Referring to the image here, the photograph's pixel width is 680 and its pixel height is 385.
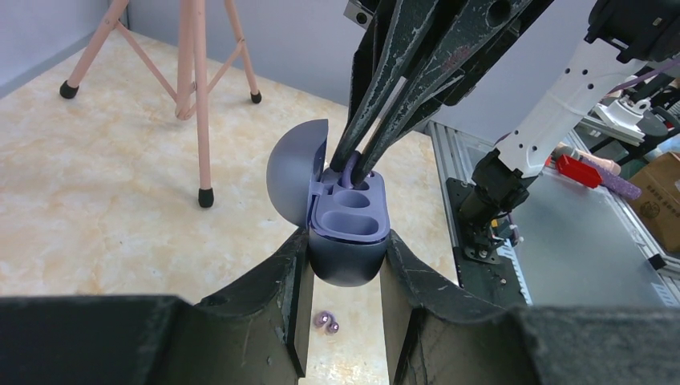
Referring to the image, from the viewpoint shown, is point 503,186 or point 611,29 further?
point 503,186

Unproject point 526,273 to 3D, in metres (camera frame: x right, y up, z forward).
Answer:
(0.314, -0.140, 0.599)

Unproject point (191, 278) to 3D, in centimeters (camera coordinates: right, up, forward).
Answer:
(-17.8, -10.0, 39.8)

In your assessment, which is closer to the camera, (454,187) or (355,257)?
(355,257)

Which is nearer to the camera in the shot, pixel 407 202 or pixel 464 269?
pixel 464 269

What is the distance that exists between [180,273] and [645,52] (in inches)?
22.88

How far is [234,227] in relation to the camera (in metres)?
0.465

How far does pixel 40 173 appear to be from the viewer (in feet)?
1.383

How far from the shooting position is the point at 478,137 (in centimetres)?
89.7

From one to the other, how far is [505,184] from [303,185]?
0.497 metres

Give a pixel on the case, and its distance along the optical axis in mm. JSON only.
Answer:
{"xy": [349, 233], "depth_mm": 116}

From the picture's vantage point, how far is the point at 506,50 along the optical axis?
0.159 metres

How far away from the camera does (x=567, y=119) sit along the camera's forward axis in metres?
0.463

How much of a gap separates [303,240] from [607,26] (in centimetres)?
47.6

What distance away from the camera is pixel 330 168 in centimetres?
14.0

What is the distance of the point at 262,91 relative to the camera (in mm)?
708

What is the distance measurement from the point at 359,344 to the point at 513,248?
0.377 metres

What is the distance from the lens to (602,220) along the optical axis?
82.4cm
